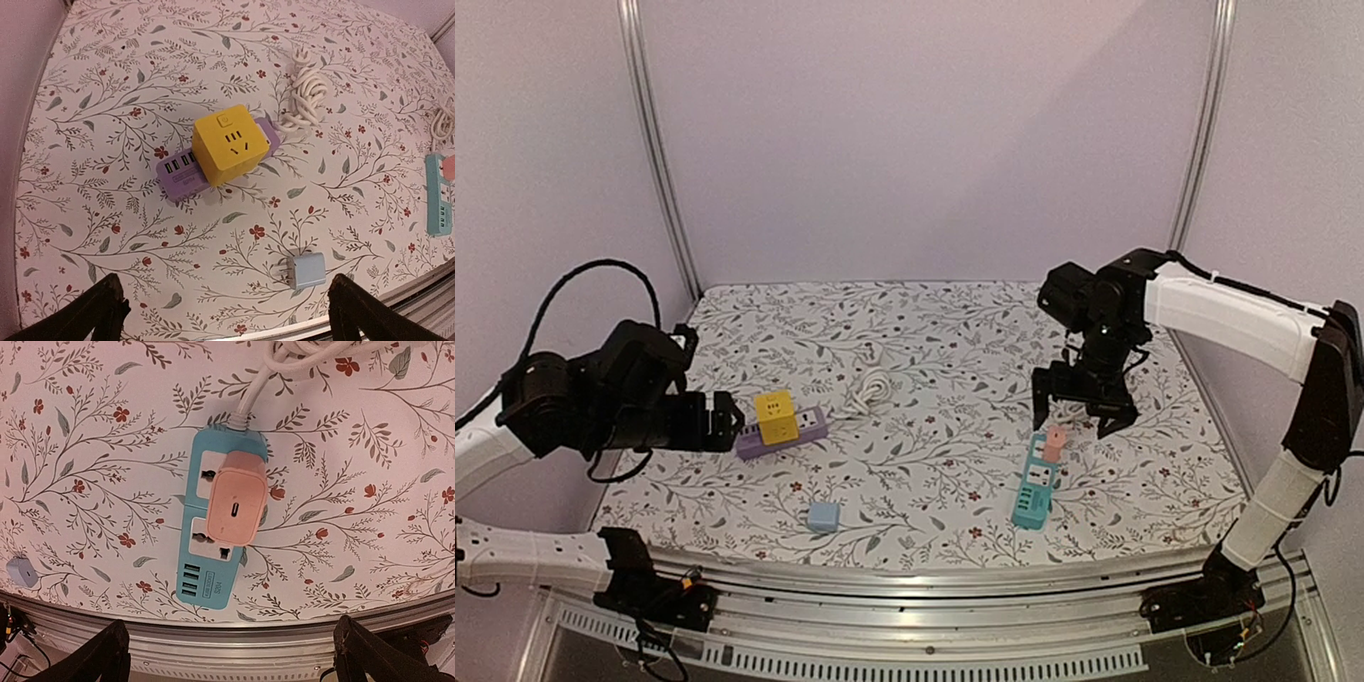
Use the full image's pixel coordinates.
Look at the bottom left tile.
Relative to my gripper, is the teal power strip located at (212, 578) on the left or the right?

Left

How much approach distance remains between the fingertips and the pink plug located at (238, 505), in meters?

About 0.048 meters

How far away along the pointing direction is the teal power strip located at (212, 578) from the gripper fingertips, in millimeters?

About 94 millimeters

